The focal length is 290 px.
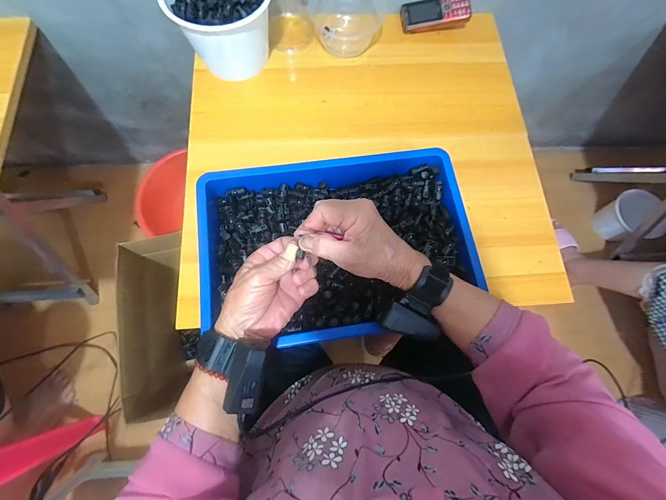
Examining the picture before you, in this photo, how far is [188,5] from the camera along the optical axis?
444 mm

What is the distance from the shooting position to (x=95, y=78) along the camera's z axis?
2.209 ft

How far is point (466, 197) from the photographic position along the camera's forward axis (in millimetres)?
488

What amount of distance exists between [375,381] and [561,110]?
3.454 ft

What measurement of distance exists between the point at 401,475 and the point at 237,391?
0.166 m

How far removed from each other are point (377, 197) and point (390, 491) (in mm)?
355

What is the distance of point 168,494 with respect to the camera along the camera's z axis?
0.254 metres

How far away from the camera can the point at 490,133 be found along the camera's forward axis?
1.720 ft

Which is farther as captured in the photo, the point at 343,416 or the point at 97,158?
the point at 97,158

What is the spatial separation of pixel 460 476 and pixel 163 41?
86.7 centimetres

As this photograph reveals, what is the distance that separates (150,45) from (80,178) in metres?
0.693

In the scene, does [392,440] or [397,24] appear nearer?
[392,440]

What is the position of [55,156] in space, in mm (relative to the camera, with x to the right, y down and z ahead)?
(-884, -296, 914)

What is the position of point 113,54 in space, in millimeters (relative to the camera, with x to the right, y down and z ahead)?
(-474, -423, 621)

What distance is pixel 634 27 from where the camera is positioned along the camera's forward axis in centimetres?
65.7

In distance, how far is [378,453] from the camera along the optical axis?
11.18 inches

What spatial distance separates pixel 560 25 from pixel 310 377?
36.22 inches

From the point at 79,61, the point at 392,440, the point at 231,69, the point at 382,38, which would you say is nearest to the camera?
the point at 392,440

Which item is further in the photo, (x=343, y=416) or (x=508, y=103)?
(x=508, y=103)

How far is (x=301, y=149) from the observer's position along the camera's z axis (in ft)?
1.676

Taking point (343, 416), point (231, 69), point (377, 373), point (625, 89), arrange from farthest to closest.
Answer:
point (625, 89) → point (231, 69) → point (377, 373) → point (343, 416)

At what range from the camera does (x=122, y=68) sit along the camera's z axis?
65.5 cm

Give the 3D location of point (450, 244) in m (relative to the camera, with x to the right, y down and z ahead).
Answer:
(0.165, -0.008, 0.404)
